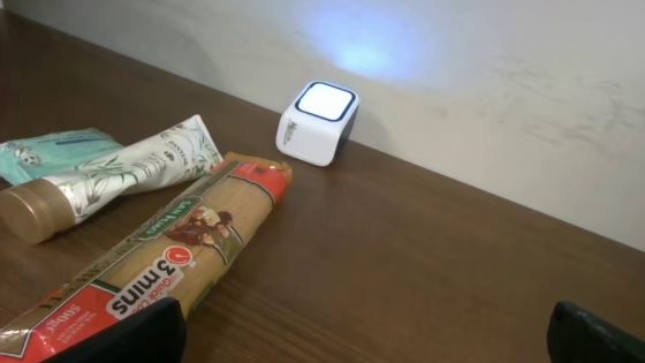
the tube at (54, 201) side-to-side offset from the fingertips (cm): left: 25.1
the tube at (54, 201) forward offset from the fingertips along the approach axis (cm): 19.1
the teal packet at (39, 156) depth value (cm): 34.6
sideways offset of the teal packet at (39, 156) from fingertips (cm): left: 30.6
